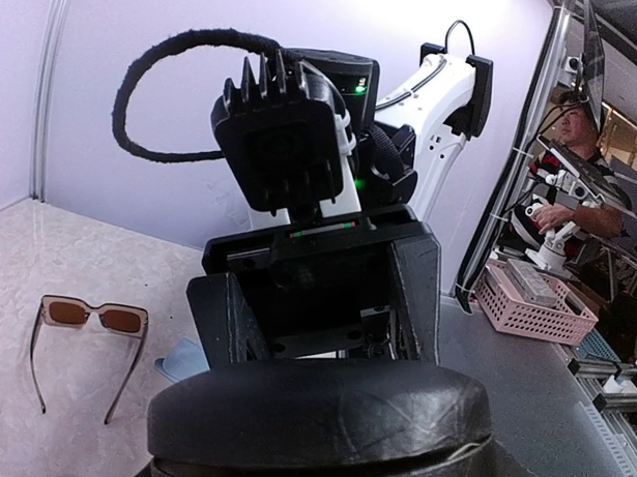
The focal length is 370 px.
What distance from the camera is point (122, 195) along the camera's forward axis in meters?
0.715

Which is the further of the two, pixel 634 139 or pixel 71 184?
pixel 634 139

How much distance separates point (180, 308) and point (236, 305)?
0.406 m

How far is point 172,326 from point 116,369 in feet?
0.370

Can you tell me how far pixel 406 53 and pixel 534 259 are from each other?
97.8 centimetres

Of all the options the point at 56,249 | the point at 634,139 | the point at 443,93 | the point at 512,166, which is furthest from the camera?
the point at 634,139

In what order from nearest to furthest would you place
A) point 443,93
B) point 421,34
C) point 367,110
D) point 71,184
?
point 367,110, point 443,93, point 421,34, point 71,184

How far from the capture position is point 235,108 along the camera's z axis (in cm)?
9.0

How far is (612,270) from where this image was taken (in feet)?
9.934

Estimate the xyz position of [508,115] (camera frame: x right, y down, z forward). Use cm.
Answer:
(37.5, -24.6, 63.2)

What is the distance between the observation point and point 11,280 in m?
0.409

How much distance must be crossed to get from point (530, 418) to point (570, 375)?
0.745ft

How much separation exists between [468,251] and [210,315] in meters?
0.718

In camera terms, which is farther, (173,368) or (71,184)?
(71,184)

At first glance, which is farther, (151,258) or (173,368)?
(151,258)

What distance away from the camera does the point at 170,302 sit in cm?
50.6

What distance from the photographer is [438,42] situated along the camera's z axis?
58.5 cm

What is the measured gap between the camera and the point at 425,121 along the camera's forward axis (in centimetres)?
30.9

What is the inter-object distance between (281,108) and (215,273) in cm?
7.8

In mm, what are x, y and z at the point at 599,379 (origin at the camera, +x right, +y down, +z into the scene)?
(610, 306, 590)

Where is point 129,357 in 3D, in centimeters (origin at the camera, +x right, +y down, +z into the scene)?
(-22.6, 14.2, 38.3)

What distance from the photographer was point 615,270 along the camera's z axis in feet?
10.086

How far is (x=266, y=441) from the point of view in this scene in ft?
0.171
